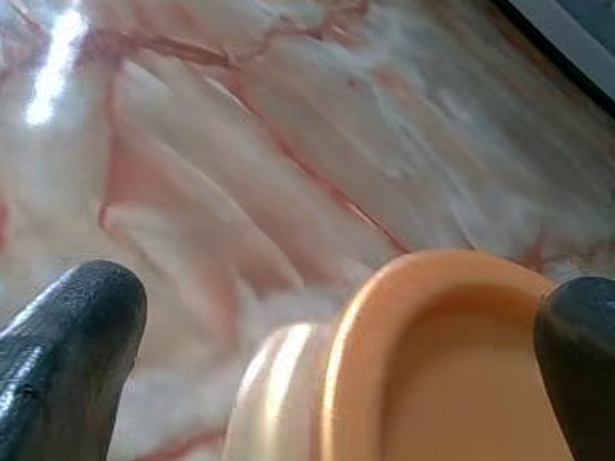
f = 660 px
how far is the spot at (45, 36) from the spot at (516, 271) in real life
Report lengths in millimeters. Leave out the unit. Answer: 161
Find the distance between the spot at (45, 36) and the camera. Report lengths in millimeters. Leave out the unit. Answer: 209
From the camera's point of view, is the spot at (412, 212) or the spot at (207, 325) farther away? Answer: spot at (412, 212)
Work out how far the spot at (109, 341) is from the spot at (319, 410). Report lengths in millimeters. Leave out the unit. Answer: 30
